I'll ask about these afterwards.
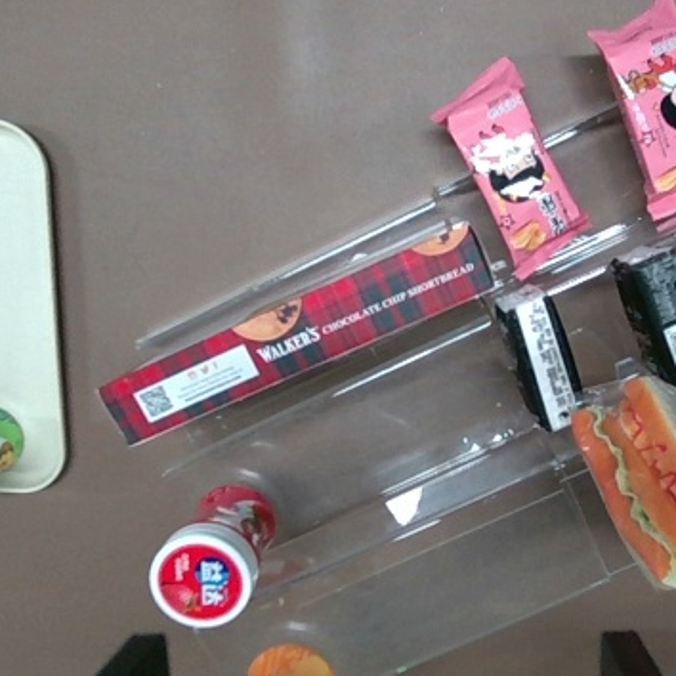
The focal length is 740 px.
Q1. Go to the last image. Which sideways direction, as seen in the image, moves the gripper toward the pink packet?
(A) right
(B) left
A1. (A) right

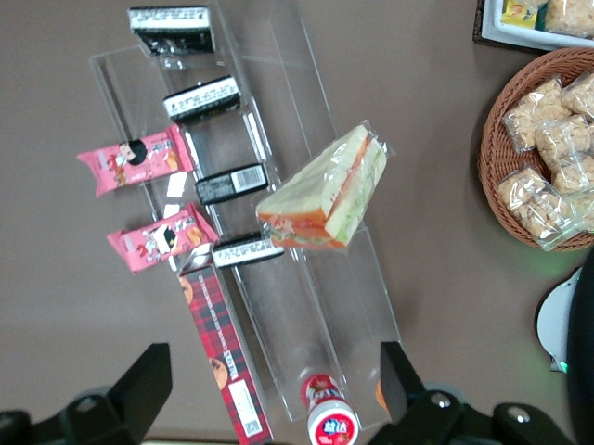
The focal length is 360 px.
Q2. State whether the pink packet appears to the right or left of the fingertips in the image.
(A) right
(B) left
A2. (B) left

